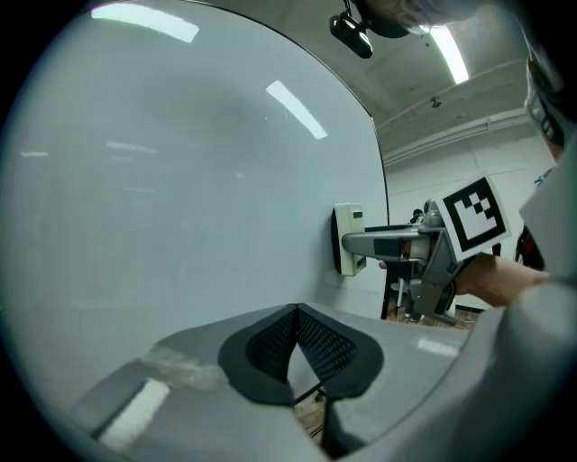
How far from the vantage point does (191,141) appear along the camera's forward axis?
9.6 centimetres

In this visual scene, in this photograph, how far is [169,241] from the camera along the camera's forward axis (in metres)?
0.090

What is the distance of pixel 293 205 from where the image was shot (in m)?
0.165

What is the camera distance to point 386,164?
273.1cm

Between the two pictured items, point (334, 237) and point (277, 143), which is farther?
point (334, 237)

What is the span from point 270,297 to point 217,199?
11.5 cm

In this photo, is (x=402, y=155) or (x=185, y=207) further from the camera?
(x=402, y=155)

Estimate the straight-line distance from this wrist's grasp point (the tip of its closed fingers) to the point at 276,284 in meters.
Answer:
0.043

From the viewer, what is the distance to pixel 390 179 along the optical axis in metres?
2.708

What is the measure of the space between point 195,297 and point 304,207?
0.155 metres

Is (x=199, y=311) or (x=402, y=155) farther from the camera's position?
(x=402, y=155)

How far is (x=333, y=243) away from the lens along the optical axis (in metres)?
0.210

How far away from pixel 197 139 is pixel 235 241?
0.106m

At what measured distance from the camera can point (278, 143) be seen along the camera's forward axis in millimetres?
154

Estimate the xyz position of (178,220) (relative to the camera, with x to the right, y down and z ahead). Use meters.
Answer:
(-0.093, -0.009, 0.094)

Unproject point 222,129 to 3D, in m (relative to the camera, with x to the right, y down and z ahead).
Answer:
(-0.070, -0.106, 0.113)

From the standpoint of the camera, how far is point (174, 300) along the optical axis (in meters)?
0.089

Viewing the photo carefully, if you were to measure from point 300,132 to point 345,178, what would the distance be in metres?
0.117

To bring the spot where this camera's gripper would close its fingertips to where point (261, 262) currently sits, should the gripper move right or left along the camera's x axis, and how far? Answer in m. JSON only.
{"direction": "left", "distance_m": 0.038}

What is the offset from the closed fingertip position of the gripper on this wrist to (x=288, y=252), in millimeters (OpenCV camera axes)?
(-9, -30, 47)

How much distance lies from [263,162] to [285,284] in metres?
0.141

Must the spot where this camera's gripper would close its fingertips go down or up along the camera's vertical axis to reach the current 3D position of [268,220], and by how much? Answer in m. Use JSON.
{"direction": "up", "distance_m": 0.066}

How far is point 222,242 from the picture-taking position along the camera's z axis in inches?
4.56

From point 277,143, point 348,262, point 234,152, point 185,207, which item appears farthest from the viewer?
point 348,262

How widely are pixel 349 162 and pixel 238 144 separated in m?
0.222

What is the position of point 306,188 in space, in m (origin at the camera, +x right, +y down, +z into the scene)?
(0.023, -0.060, 0.179)

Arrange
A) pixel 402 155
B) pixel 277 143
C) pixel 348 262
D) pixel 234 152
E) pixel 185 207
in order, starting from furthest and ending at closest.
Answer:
pixel 402 155
pixel 348 262
pixel 277 143
pixel 234 152
pixel 185 207
